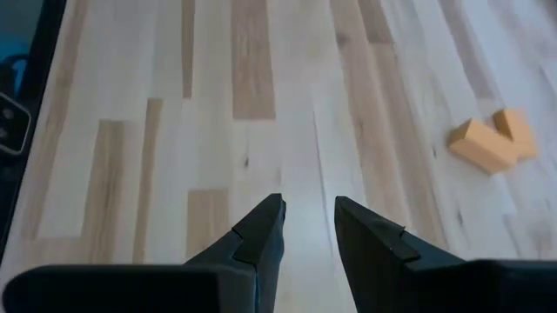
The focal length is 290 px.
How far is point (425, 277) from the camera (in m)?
0.05
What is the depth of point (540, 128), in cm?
36.4
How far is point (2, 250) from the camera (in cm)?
22.7
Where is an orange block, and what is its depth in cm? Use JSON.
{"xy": [476, 143], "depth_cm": 30.4}
